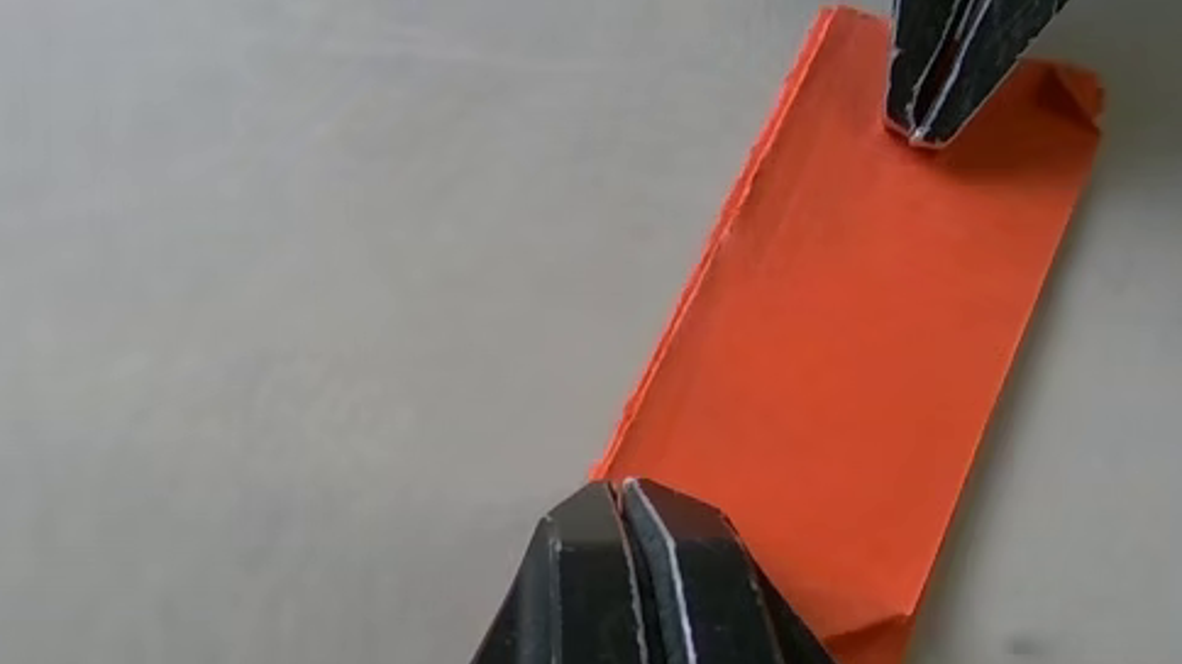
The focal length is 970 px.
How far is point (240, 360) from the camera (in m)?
0.113
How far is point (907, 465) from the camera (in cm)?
10.4
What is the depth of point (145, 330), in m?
0.116
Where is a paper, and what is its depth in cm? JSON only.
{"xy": [819, 391], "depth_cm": 10.7}
